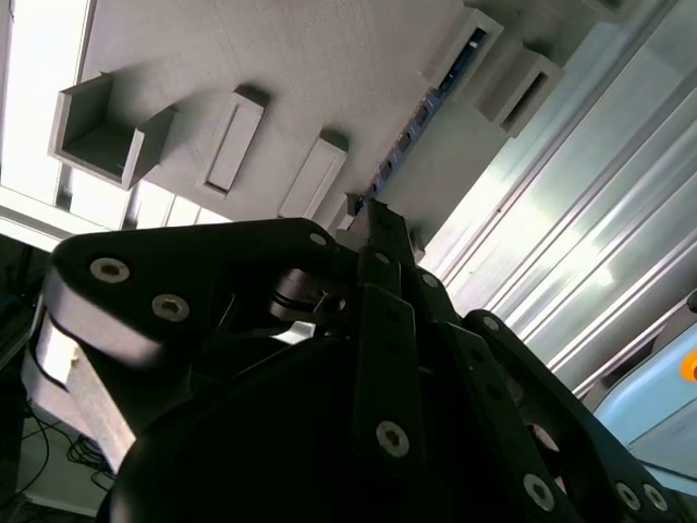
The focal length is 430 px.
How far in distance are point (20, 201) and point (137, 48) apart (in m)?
0.13

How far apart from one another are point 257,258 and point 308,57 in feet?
0.48

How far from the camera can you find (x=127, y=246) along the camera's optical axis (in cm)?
8.0

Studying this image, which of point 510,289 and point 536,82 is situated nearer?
point 536,82

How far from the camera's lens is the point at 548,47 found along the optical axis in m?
0.20

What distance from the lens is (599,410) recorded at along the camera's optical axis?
1.001 feet

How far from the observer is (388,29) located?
0.20 metres

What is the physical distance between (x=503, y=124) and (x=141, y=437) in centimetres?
20.3

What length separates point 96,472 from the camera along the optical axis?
166.9 centimetres

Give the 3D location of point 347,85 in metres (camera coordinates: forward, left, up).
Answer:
(0.214, 0.000, 0.086)

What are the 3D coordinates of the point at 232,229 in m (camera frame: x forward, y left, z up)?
(0.101, 0.027, 0.007)

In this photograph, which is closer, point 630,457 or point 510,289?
point 630,457

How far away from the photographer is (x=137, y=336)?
67mm

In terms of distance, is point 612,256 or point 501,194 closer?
point 501,194

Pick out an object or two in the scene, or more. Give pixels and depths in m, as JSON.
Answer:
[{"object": "grey holder", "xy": [315, 177], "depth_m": 0.235}, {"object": "memory stick", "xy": [408, 140], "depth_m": 0.213}]

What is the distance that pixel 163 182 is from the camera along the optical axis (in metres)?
0.24

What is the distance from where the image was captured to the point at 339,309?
109 mm

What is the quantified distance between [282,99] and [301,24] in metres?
0.04
